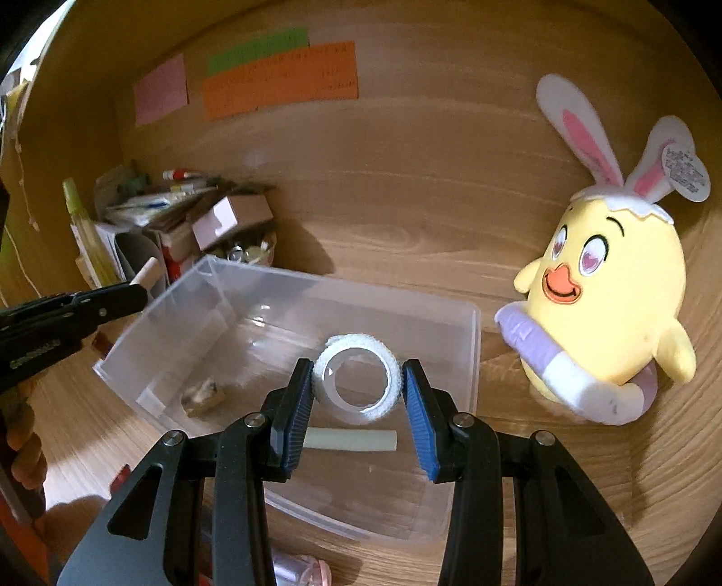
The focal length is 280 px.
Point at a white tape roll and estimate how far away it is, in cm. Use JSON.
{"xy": [342, 346], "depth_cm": 11.5}
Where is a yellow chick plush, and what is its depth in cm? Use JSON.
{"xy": [592, 328], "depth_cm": 13.0}
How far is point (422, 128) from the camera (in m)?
0.223
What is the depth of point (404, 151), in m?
0.243
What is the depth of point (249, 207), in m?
0.293
